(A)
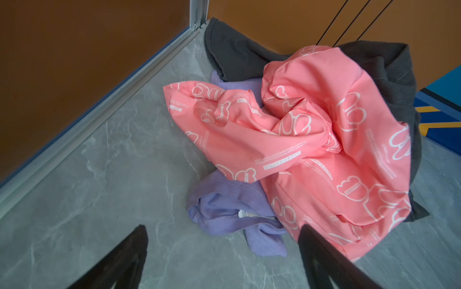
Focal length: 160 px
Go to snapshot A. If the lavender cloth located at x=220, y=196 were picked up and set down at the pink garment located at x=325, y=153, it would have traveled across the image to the right.
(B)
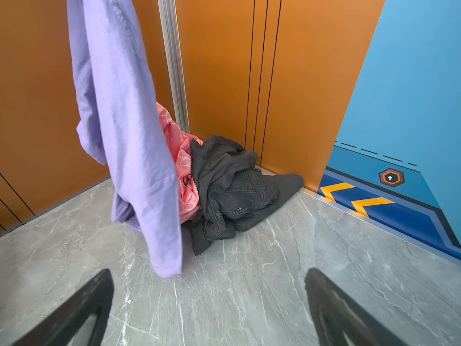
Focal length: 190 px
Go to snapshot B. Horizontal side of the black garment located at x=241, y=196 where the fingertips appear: left
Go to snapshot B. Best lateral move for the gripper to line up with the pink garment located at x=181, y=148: left.
